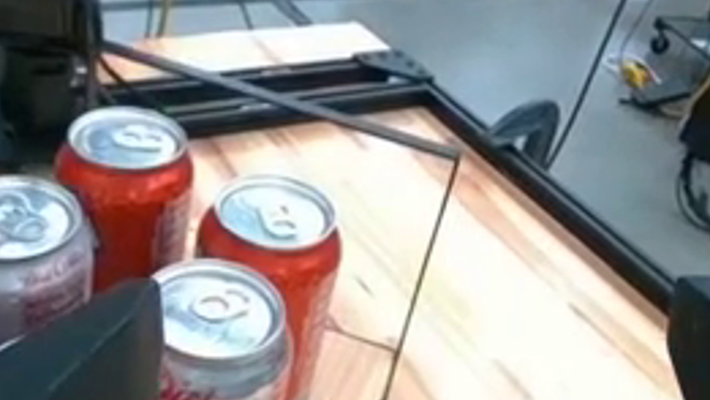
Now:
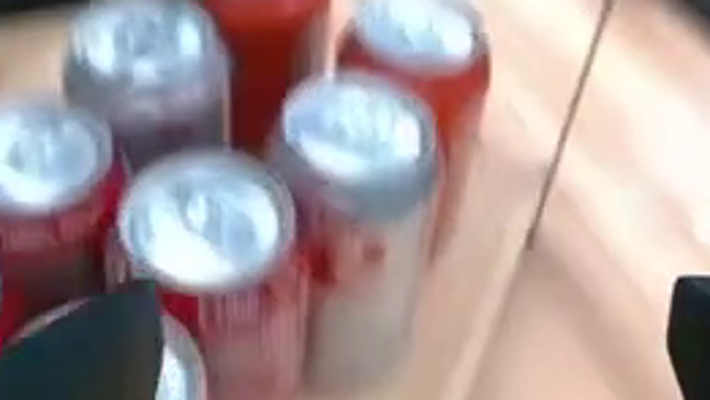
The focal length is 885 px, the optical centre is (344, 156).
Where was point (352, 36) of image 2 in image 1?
[212, 215]
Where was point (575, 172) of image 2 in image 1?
[421, 345]
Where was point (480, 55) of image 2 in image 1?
[331, 235]
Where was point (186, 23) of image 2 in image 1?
[52, 204]
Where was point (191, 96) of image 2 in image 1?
[54, 277]
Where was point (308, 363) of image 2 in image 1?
out of view
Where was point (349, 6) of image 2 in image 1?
[209, 181]
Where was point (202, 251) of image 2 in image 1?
out of view
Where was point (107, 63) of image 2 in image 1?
out of view
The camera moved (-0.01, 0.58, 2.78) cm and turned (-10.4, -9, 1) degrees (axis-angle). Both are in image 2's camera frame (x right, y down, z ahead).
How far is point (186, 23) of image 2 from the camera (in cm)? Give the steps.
Match in image 1: (52, 204)
Lens distortion: small
Corrected for the turn = (52, 204) rotated by (10.4, 9, -1) degrees = (198, 47)
Parallax in y = 47 − 23 = 24 px
Pixels from centre = 47 − 156 = -109 px
Depth = (focal length × move down − pixels from centre × move ahead) ÷ parallax = (885 × 0.58 − (-109) × 2.78) ÷ 24 = (513.3 − (-303.02)) ÷ 24 = 816.32 ÷ 24 = 34.0 cm
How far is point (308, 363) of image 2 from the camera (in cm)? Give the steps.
Match in image 1: out of view, so can't triangulate
Estimated depth ≈ 35.2 cm
